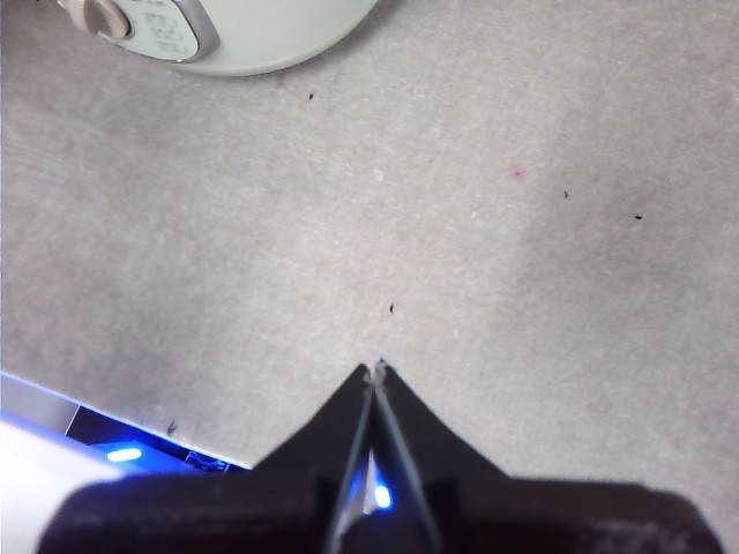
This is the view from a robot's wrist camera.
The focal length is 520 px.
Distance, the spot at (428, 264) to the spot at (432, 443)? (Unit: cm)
27.8

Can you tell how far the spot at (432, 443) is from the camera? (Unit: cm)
8.9

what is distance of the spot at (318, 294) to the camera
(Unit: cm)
35.9

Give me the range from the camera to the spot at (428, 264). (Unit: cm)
36.4

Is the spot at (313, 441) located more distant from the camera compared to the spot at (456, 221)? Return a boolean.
false

